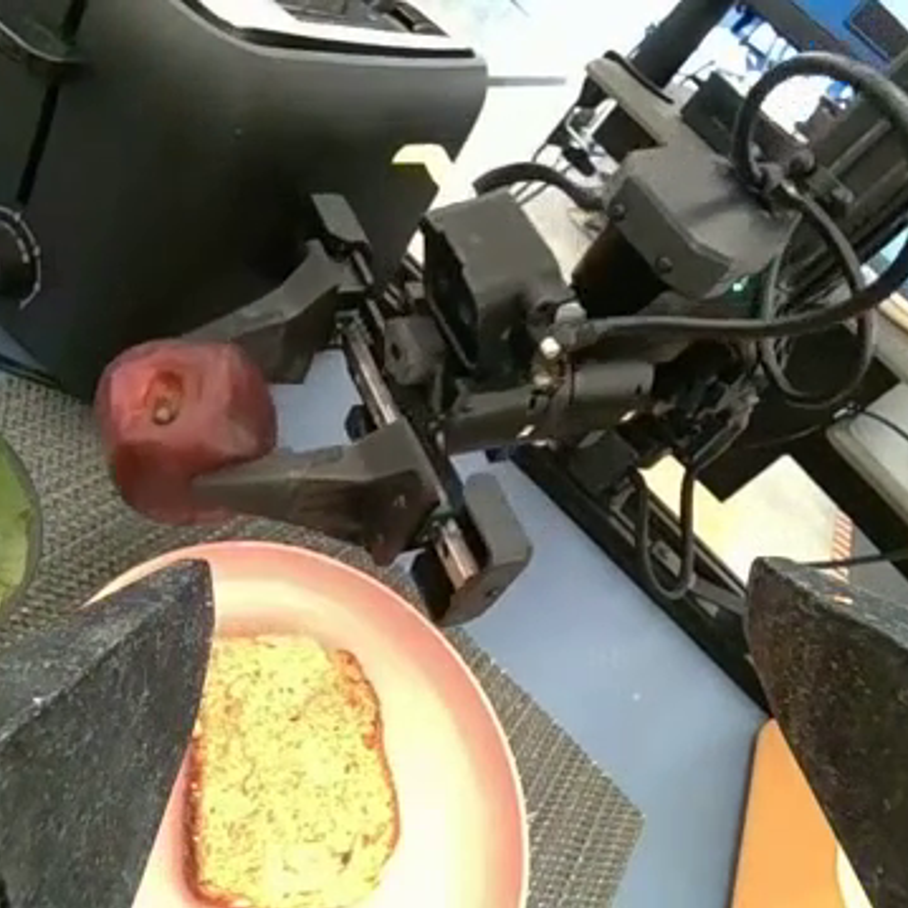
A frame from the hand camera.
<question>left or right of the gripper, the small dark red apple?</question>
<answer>That's left.</answer>
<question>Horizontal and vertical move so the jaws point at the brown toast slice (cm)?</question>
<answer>Roughly 5.3 cm to the left and 16.1 cm down.</answer>
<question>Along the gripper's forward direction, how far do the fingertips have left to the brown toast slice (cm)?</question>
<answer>I'd say 14.1 cm.</answer>
